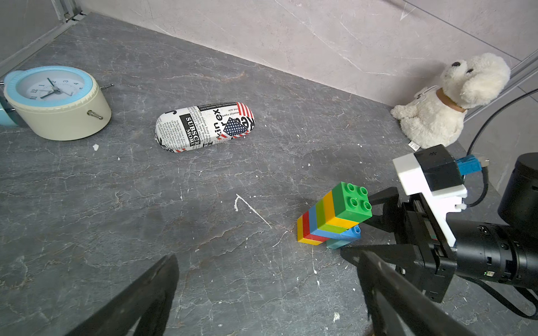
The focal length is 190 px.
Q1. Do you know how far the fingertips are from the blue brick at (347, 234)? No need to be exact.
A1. 0.18 m

